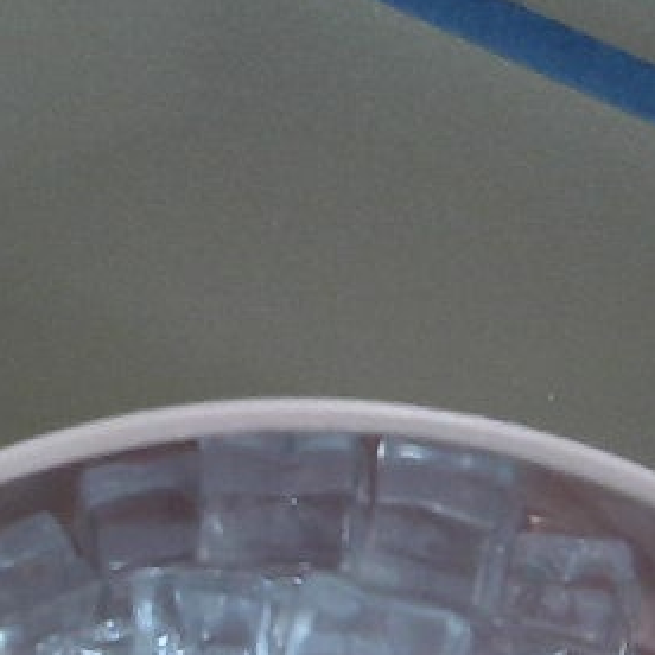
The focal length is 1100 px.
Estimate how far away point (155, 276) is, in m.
0.220
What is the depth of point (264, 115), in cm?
21.5
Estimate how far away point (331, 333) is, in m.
0.223
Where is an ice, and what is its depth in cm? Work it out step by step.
Pixel: (283, 499)
Endpoints: (202, 501), (361, 501)
Apparent span = 361 - 202 = 159 px
Physical span ≈ 2.5 cm
Depth = focal length × physical span / apparent span = 1100 × 2.5 / 159 = 17.3 cm
